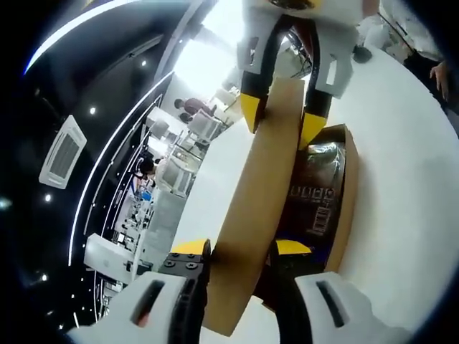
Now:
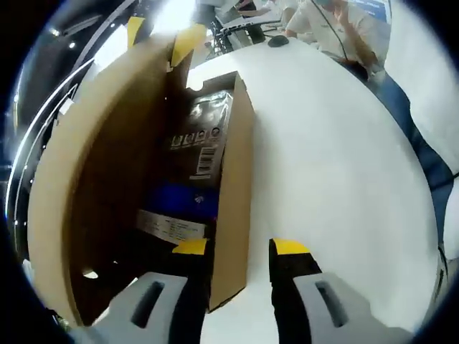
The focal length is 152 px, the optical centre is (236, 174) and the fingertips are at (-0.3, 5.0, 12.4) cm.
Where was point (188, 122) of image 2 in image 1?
[305, 174]
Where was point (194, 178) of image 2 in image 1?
[310, 232]
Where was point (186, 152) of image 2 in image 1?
[305, 206]
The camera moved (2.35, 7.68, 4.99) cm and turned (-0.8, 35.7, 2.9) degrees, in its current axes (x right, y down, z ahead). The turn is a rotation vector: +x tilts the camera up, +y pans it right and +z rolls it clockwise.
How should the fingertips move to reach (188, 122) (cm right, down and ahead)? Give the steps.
Same point in image 1: (305, 174)
Lens distortion: too large to triangulate
Depth ≈ 20.9 cm
Right of the camera ≈ -7.1 cm
Down from the camera ≈ -7.7 cm
Offset = (right, down, depth) − fingertips = (-7.1, -7.7, 20.9) − (-0.3, 5.0, 12.4) = (-6.8, -12.7, 8.5) cm
Is that point where the fingertips would close? no
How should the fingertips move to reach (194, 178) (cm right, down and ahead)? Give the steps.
Same point in image 1: (310, 232)
Lens distortion: too large to triangulate
Depth ≈ 16.2 cm
Right of the camera = (x − centre x) × depth / focal length = (194 − 236) × 16.2 / 152 = -4.5 cm
Down from the camera = (y − centre y) × depth / focal length = (178 − 174) × 16.2 / 152 = 0.4 cm
Offset = (right, down, depth) − fingertips = (-4.5, 0.4, 16.2) − (-0.3, 5.0, 12.4) = (-4.2, -4.6, 3.8) cm
Is that point where the fingertips would close? no
